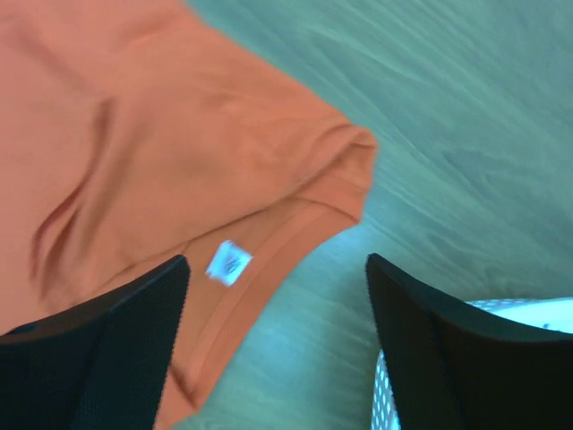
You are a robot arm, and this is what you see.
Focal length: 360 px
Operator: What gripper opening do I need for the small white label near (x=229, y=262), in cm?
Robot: 2.2
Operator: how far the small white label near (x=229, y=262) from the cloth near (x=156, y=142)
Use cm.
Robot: 9.6
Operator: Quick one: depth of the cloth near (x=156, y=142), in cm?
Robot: 23.6
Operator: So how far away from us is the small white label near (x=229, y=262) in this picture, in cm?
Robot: 25.3
